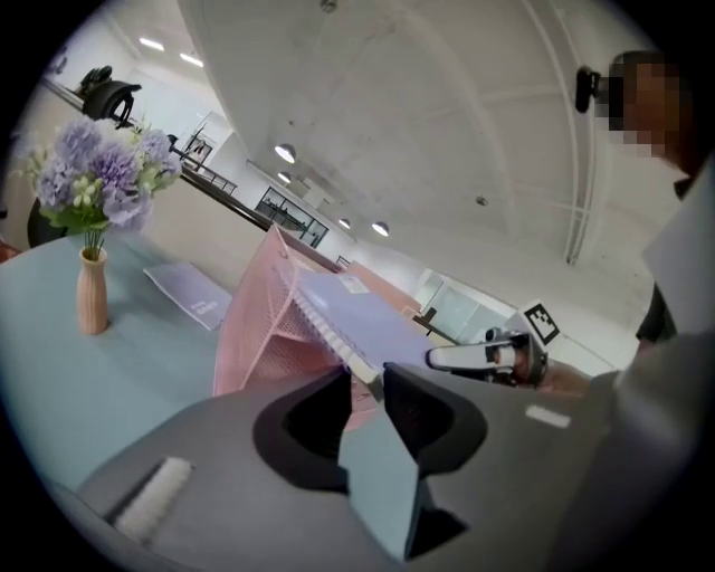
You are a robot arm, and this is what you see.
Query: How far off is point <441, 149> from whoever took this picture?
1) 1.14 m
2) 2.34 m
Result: 2
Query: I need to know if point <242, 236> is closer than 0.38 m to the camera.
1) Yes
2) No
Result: 2
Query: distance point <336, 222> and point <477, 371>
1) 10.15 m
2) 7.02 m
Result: 2
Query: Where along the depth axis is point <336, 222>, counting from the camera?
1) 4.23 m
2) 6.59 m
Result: 2
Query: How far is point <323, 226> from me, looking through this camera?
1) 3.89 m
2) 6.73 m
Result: 2
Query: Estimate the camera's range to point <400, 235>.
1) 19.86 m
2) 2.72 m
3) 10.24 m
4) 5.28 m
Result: 4
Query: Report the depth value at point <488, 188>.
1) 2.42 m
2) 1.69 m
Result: 1
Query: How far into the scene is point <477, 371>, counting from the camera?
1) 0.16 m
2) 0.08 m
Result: 1
